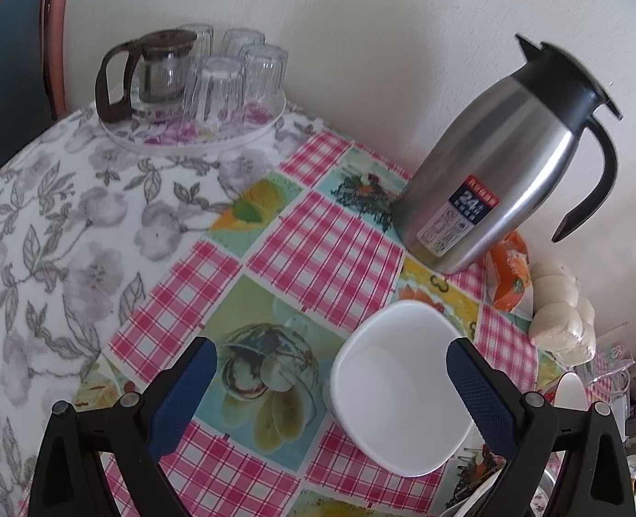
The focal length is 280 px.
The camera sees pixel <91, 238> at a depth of 19.6 centimeters.
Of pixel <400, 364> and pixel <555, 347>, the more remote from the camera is pixel <555, 347>.
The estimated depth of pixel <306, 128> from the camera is 37.1 centimeters.
